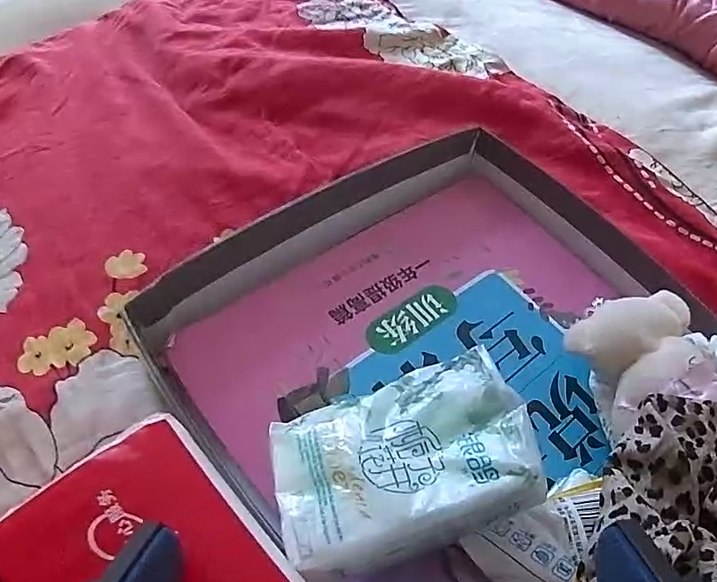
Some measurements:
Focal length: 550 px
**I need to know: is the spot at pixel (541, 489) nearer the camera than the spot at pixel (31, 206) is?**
Yep

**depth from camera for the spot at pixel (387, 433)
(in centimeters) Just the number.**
15.7

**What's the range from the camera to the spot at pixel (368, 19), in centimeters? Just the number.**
47.2

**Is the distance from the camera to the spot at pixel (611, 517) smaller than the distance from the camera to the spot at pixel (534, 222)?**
Yep

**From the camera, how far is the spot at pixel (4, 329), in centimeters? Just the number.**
24.6

